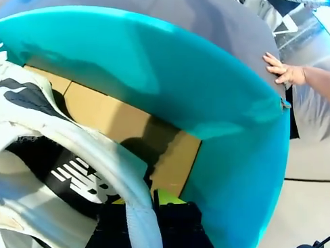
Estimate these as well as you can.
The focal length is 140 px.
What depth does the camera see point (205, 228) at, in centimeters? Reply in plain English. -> From the viewpoint of this photo, point (205, 228) is 9.7 cm away.
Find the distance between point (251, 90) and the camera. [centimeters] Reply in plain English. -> The distance from the camera to point (251, 90) is 7.7 cm.
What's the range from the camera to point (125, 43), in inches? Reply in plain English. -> The estimated depth of point (125, 43) from the camera is 3.2 in.
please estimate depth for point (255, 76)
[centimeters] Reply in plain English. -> In this image, the depth of point (255, 76) is roughly 7.1 cm.
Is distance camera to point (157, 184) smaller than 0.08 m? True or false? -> False
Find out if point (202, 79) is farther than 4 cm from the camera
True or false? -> True
